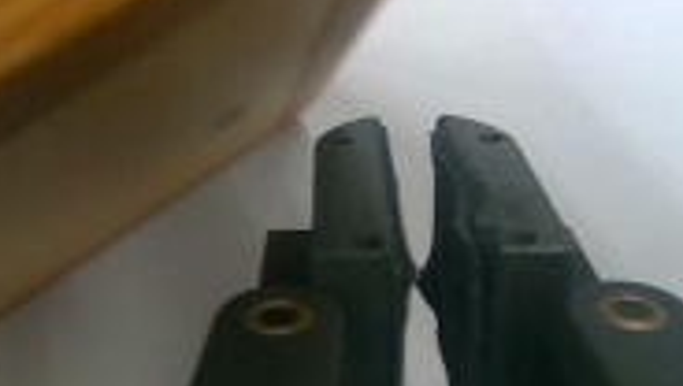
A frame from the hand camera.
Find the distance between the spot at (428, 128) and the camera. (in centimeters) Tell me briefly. Somewhere near 15.5 cm.
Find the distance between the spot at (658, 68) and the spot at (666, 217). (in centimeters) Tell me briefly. roughly 3.1 cm
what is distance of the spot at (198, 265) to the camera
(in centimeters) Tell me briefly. 14.9 cm from the camera.
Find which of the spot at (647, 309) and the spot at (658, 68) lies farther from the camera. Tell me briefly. The spot at (658, 68), I'd say.
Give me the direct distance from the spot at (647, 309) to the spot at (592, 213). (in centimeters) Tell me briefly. About 7.8 cm, straight-line.
